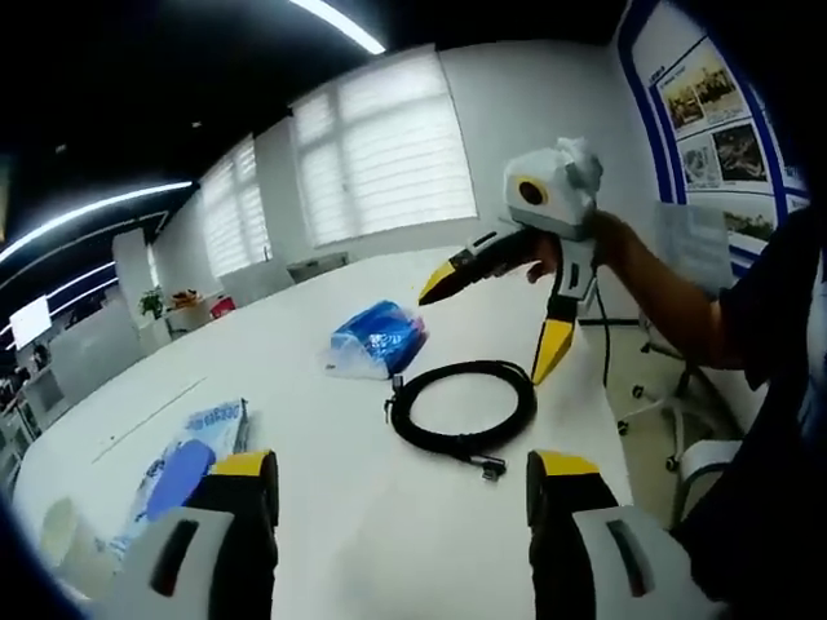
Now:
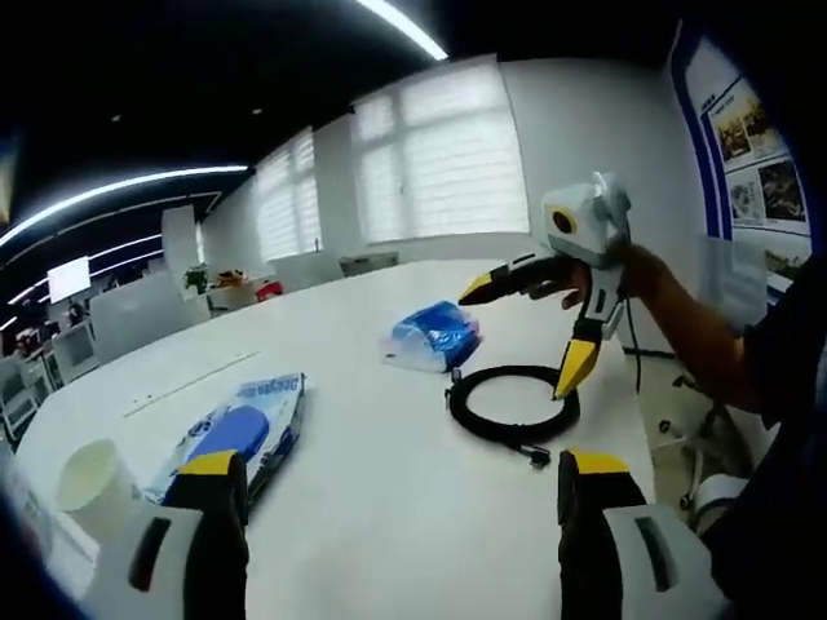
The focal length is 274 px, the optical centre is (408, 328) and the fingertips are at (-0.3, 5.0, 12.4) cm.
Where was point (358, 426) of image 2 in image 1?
[300, 450]
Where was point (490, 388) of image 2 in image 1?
[435, 391]
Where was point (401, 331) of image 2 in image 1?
[338, 340]
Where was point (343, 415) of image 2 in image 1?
[285, 439]
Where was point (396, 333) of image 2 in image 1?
[334, 343]
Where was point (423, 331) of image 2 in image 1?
[359, 338]
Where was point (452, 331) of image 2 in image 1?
[393, 333]
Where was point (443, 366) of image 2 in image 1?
[385, 372]
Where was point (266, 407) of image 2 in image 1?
[212, 438]
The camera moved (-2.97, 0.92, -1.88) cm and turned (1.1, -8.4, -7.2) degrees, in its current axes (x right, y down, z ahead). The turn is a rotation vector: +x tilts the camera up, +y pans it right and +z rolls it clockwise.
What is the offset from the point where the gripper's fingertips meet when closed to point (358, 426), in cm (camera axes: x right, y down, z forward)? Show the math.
Match in image 1: (300, 450)
Lens distortion: too large to triangulate
Estimated depth ≈ 23.5 cm
Right of the camera ≈ -4.5 cm
Down from the camera ≈ 8.9 cm
From the fingertips = (right, down, depth) - fingertips = (-4.5, 8.9, 23.5) - (-0.3, 5.0, 12.4) = (-4.2, 3.9, 11.1) cm
Between the fingers? no
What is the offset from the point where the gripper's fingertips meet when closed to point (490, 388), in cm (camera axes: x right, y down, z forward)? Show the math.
Match in image 1: (435, 391)
Lens distortion: too large to triangulate
Estimated depth ≈ 27.4 cm
Right of the camera ≈ 8.6 cm
Down from the camera ≈ 6.2 cm
From the fingertips = (right, down, depth) - fingertips = (8.6, 6.2, 27.4) - (-0.3, 5.0, 12.4) = (8.9, 1.2, 15.0) cm
Between the fingers? no
